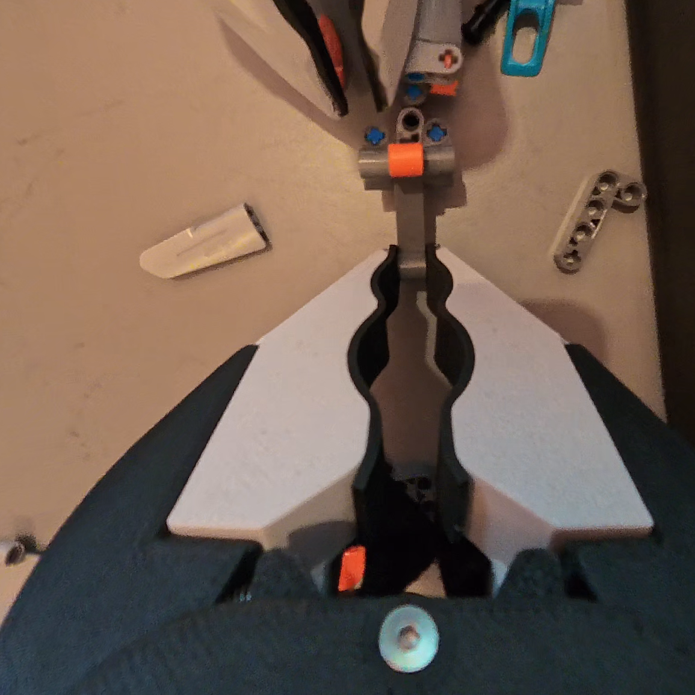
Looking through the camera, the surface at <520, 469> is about 7 centimetres away.
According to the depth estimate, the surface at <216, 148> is 16 centimetres from the camera.
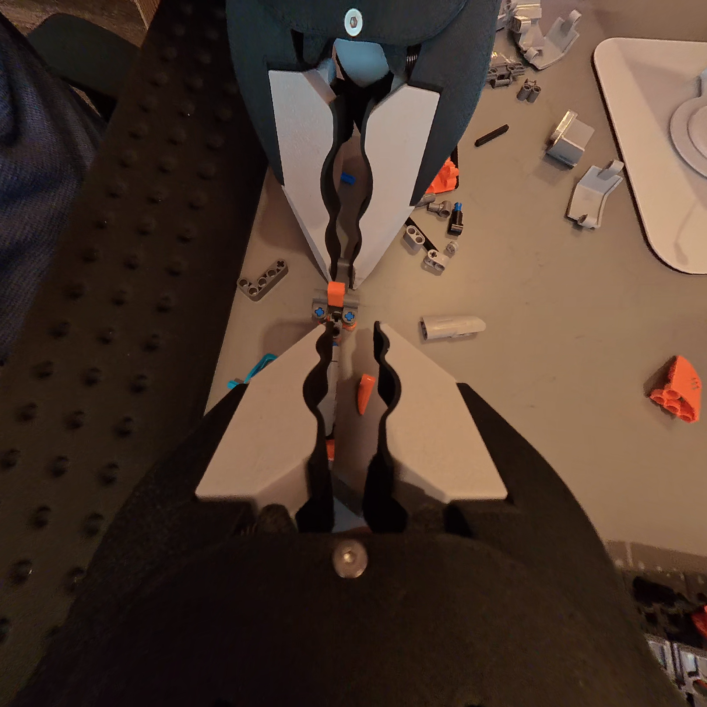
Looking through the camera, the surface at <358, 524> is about 16 centimetres away.
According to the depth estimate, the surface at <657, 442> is 18 centimetres from the camera.
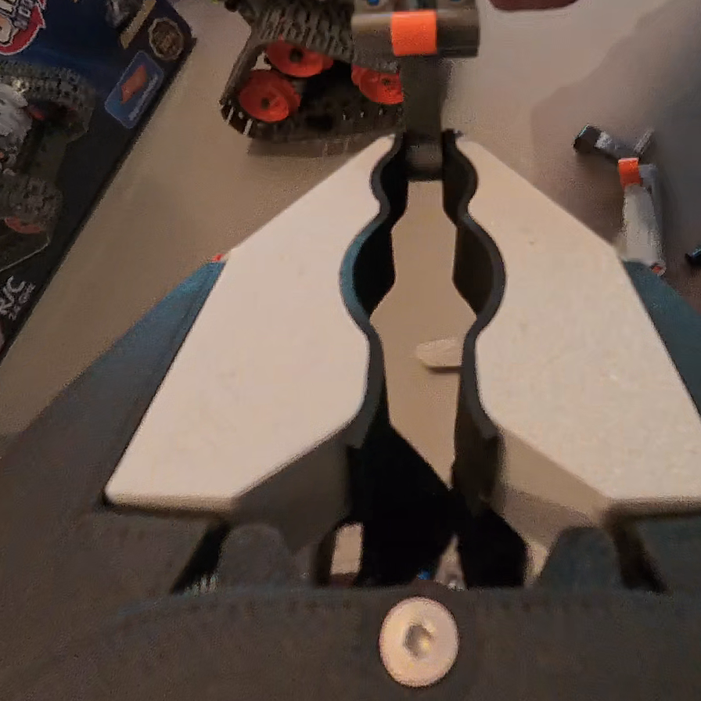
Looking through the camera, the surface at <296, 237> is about 10 centimetres away.
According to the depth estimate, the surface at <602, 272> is 9 centimetres from the camera.
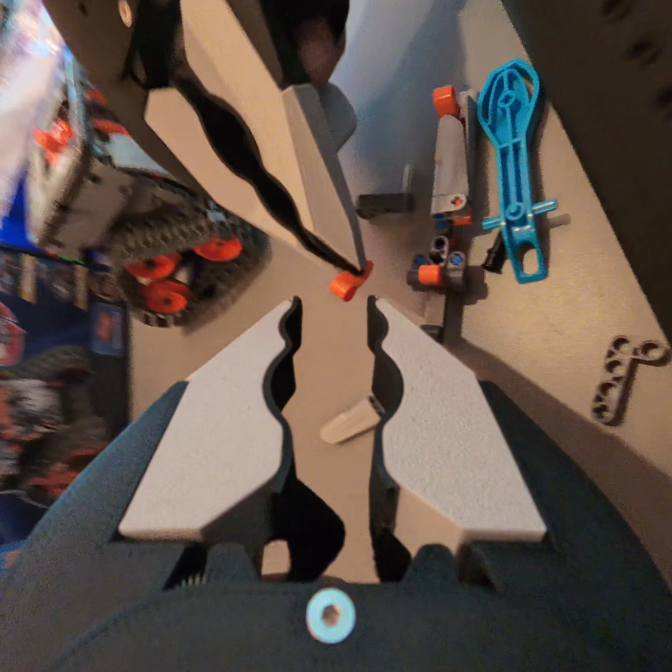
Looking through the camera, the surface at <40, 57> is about 35 centimetres away.
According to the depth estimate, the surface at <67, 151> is 22 centimetres from the camera.
